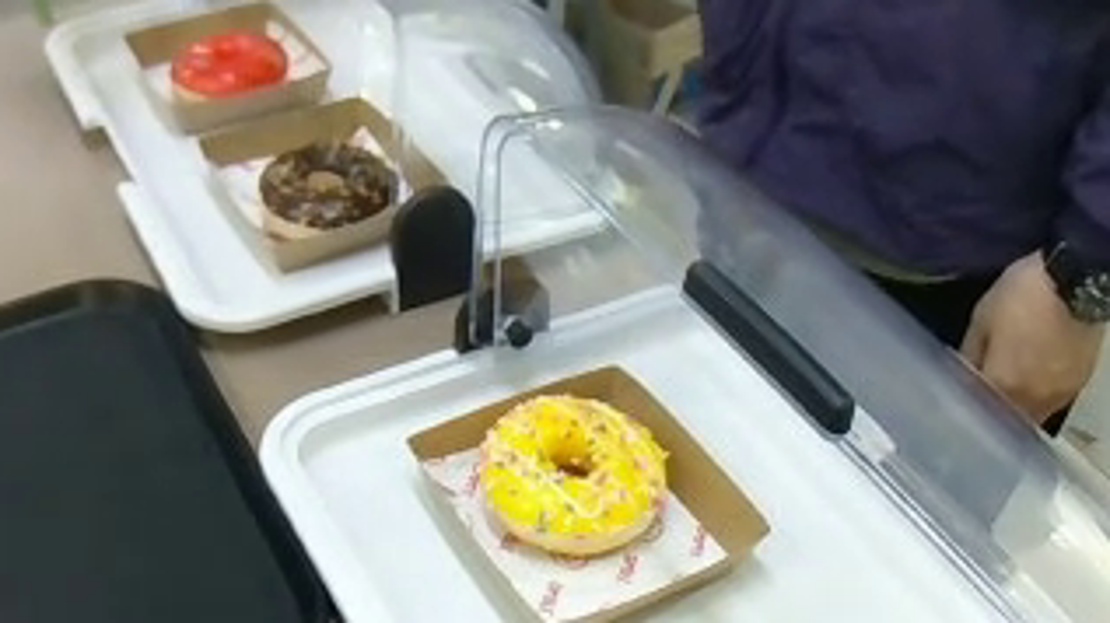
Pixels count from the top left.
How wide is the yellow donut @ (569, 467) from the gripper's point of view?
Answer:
Around 0.090 meters
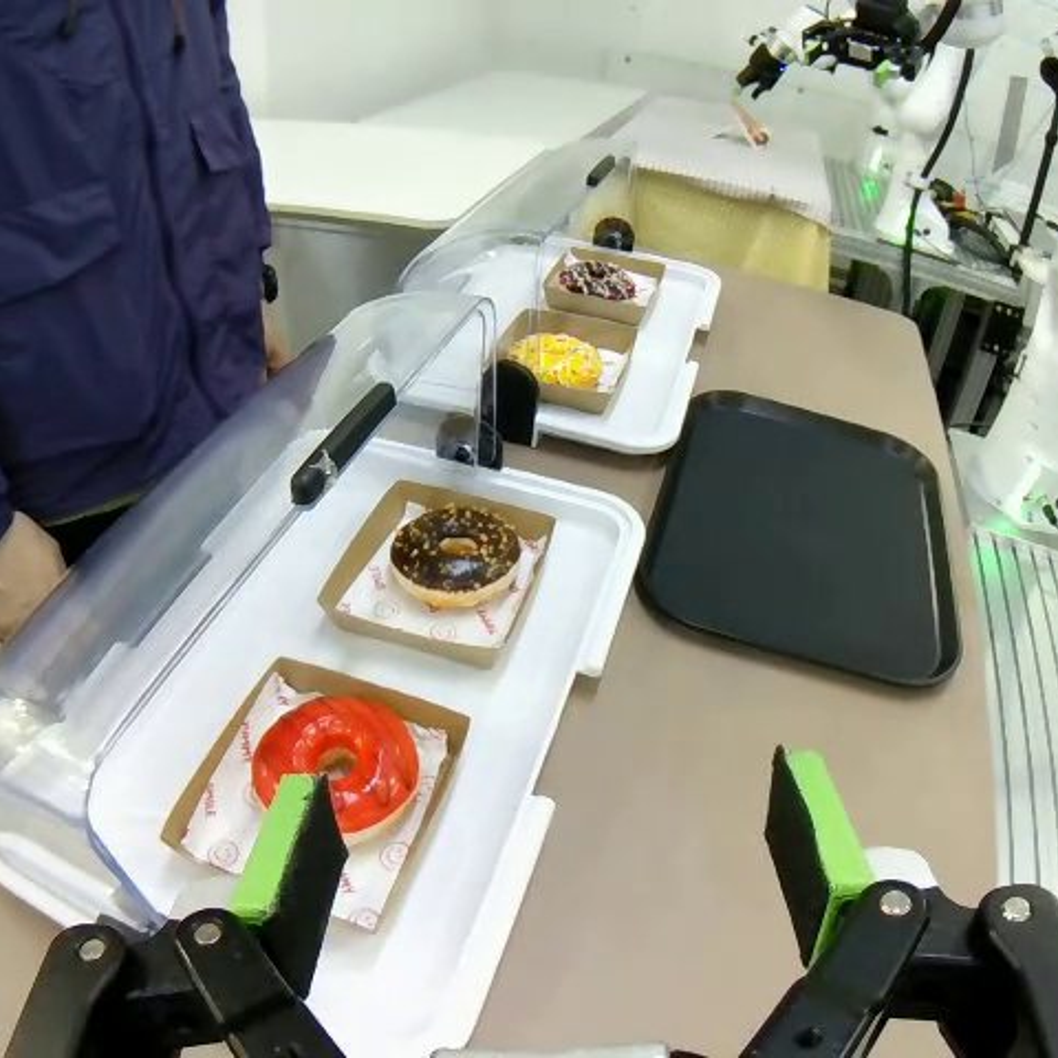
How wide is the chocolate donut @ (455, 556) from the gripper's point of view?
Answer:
Around 0.090 meters
